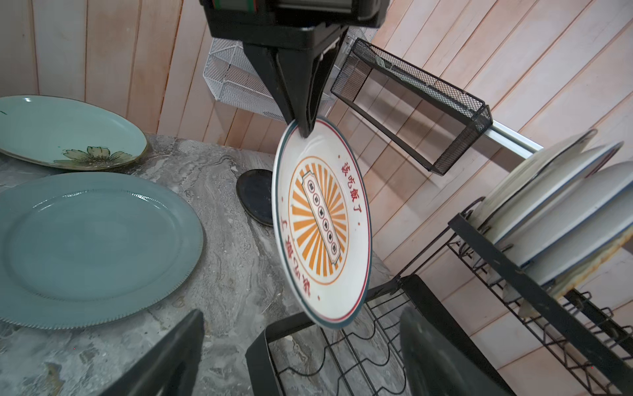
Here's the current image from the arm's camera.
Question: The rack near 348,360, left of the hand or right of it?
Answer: right

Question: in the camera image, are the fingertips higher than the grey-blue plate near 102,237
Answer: no

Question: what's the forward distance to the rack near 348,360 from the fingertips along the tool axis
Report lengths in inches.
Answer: 5.2

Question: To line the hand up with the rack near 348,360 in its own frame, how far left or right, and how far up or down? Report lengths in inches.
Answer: 2.9 to the right; 10.9 down

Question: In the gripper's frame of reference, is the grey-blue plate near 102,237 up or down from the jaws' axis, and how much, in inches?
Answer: 3.6 down

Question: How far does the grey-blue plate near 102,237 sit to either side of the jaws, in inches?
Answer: 10.2 to the left

